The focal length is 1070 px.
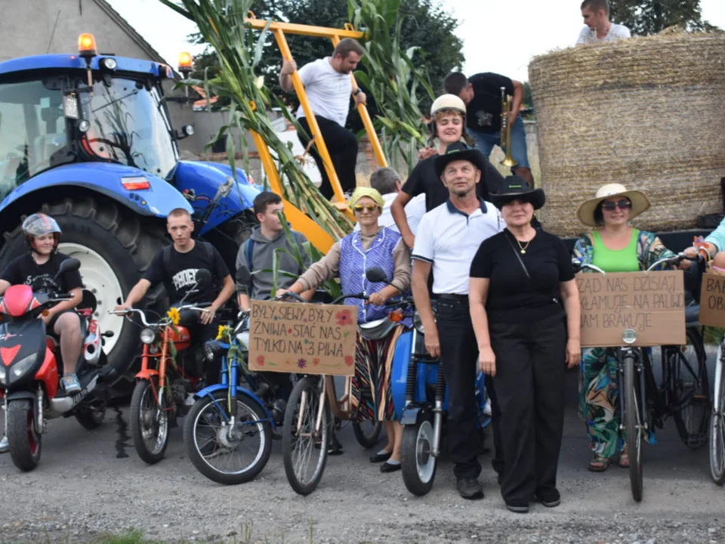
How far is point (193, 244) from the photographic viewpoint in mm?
7143

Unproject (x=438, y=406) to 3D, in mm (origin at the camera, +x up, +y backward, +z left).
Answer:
(-722, -5722, -406)

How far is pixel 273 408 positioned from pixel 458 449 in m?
1.30

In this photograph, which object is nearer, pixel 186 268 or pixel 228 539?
pixel 228 539

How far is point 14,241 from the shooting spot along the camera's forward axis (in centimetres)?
804

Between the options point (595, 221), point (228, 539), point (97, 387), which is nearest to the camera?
point (228, 539)

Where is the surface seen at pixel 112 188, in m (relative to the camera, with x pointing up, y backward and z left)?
(0.60, -7.67, 1.80)

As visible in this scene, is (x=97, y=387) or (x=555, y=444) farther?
(x=97, y=387)

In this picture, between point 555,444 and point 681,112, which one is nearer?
point 555,444

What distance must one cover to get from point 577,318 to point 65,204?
419cm

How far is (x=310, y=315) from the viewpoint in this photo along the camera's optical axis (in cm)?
585

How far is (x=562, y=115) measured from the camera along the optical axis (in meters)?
6.80

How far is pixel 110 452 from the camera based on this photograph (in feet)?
22.9

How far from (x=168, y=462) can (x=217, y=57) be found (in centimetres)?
285

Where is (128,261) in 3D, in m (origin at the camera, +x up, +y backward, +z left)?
(0.07, -7.68, 1.69)

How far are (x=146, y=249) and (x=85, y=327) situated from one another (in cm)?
88

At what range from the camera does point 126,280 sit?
7.67m

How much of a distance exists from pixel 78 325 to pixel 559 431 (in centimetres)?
326

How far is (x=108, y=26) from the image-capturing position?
108ft

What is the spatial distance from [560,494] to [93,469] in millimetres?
2863

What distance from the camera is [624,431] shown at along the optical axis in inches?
219

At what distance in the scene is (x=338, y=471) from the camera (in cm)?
630

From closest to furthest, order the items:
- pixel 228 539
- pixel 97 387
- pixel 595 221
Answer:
pixel 228 539, pixel 595 221, pixel 97 387
